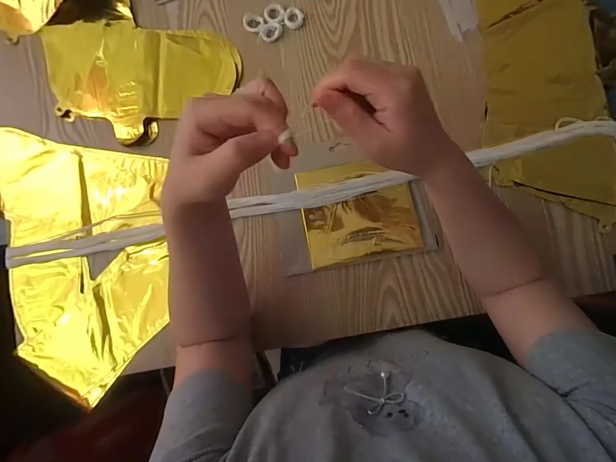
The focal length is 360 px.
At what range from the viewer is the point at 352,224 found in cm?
45.8

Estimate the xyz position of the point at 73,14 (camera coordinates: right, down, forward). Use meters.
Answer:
(-0.324, -0.301, 0.527)

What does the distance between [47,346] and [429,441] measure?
0.485 meters

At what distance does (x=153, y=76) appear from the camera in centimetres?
50.3

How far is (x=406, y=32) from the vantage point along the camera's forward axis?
473 mm

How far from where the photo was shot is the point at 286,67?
1.599 ft

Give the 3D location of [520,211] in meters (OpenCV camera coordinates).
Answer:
(0.270, -0.025, 0.438)

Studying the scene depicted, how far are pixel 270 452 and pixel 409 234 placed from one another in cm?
28.6

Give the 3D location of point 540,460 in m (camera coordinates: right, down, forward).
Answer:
(0.140, 0.138, 0.206)

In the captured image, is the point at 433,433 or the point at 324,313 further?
the point at 324,313

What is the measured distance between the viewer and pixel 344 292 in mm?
454

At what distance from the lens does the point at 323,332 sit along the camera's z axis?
452mm

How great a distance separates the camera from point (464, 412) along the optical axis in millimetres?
252

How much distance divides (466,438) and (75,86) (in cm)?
60.8

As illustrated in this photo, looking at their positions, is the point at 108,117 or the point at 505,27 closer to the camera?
the point at 505,27

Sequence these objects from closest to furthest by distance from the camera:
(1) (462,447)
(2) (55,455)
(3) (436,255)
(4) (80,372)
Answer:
(1) (462,447) → (3) (436,255) → (4) (80,372) → (2) (55,455)

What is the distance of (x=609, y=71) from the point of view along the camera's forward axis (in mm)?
461

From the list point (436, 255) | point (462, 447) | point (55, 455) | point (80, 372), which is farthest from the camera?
point (55, 455)

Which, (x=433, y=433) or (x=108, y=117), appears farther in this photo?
(x=108, y=117)

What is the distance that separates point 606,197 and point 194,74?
555mm

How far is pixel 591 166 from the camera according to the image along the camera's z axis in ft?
1.387

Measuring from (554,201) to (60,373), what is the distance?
26.15 inches

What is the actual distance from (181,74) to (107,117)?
0.375 ft
